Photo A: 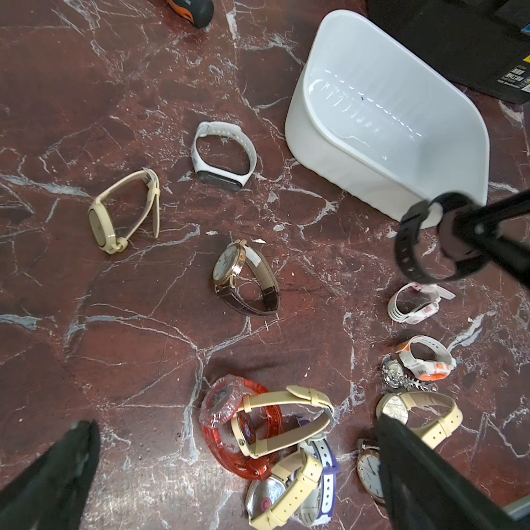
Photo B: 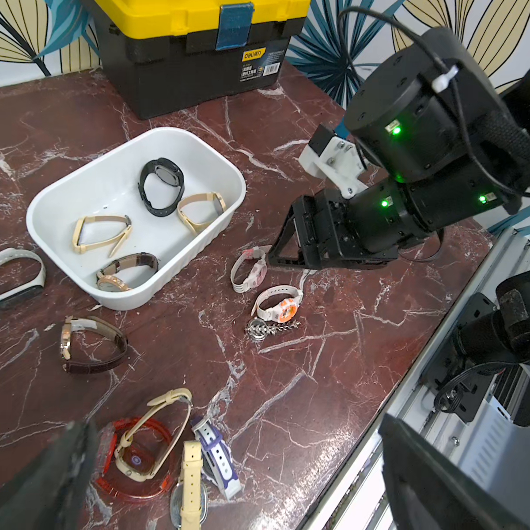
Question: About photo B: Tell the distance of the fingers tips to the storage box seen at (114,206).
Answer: about 38.3 centimeters

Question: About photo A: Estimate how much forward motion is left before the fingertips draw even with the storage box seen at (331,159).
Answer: about 25.1 centimeters

